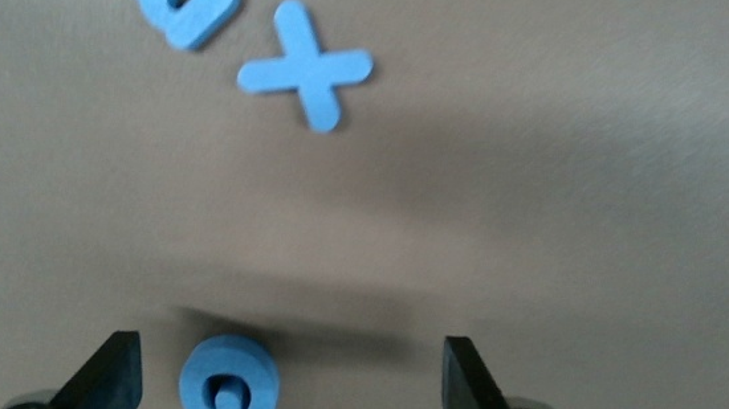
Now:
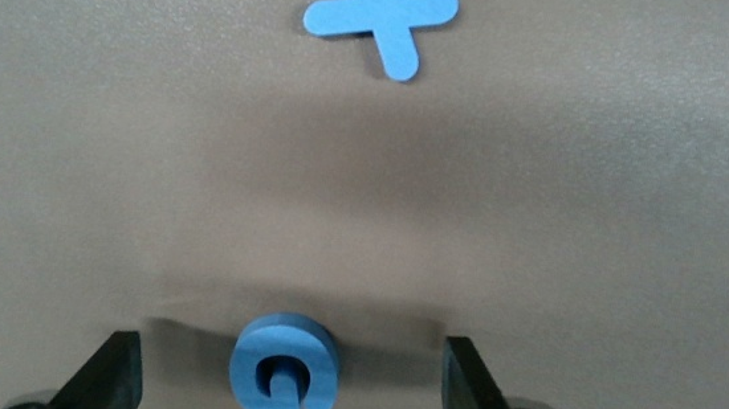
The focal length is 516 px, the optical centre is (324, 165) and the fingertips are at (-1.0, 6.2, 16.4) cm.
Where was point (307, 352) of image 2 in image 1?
[248, 371]
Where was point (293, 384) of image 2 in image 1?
[236, 400]
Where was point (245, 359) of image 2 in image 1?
[193, 377]
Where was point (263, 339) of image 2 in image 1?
[208, 359]
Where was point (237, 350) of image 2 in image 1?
[186, 367]
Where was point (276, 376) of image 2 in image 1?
[221, 392]
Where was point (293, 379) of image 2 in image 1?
[236, 395]
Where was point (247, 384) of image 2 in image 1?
[194, 399]
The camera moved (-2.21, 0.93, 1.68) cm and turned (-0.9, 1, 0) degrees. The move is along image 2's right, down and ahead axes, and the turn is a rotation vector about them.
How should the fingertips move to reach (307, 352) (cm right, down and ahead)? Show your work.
Match in image 1: (248, 371)
Lens distortion: small
Without the rotation = (248, 371) rotated by (0.9, -1, 0) degrees = (239, 362)
Disparity in x = 239 - 307 = -68 px
Pixels from centre = 239 - 324 = -85 px
Depth = (focal length * move right - pixels from centre * move ahead) / disparity = (516 * (-2.21) - (-85) * 1.68) / (-68) = (-1140.36 - (-142.8)) / (-68) = -997.56 / (-68) = 14.7 cm
Right of the camera = (x - centre x) * depth / focal length = (307 - 324) * 14.7 / 516 = -0.5 cm
Down from the camera = (y - centre y) * depth / focal length = (352 - 165) * 14.7 / 516 = 5.3 cm
From the fingertips = (right, down, depth) - fingertips = (-0.5, 5.3, 14.7) - (-1.0, 6.2, 16.4) = (0.5, -0.9, -1.7) cm
If I closed now, would that point be between the fingertips? maybe
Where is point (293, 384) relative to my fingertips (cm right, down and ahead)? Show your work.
Match in image 1: (236, 400)
Lens distortion: small
Without the rotation = (236, 400) rotated by (0.9, -1, 0) degrees = (227, 391)
Disparity in x = 227 - 293 = -66 px
Pixels from centre = 227 - 324 = -97 px
Depth = (focal length * move right - pixels from centre * move ahead) / disparity = (516 * (-2.21) - (-97) * 1.68) / (-66) = (-1140.36 - (-162.96)) / (-66) = -977.4 / (-66) = 14.8 cm
Right of the camera = (x - centre x) * depth / focal length = (293 - 324) * 14.8 / 516 = -0.9 cm
Down from the camera = (y - centre y) * depth / focal length = (384 - 165) * 14.8 / 516 = 6.3 cm
From the fingertips = (right, down, depth) - fingertips = (-0.9, 6.3, 14.8) - (-1.0, 6.2, 16.4) = (0.1, 0.1, -1.6) cm
If I closed now, would that point be between the fingertips? yes
